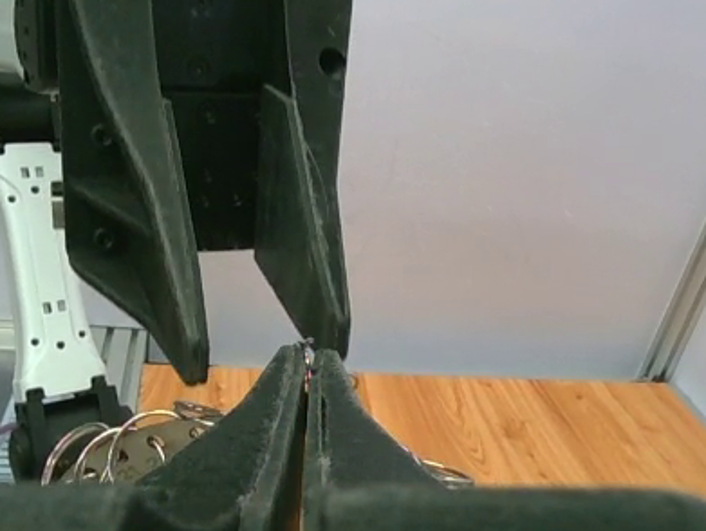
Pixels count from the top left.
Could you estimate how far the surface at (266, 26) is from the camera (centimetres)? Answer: About 20.0 centimetres.
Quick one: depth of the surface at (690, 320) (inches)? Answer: About 38.7 inches from the camera.
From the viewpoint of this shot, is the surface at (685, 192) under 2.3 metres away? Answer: Yes.
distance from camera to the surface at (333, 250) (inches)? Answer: Maybe 6.6 inches.
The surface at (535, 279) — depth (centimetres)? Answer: 93.9 centimetres or so.
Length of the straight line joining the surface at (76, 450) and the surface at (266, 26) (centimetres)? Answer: I'd say 41.3 centimetres.
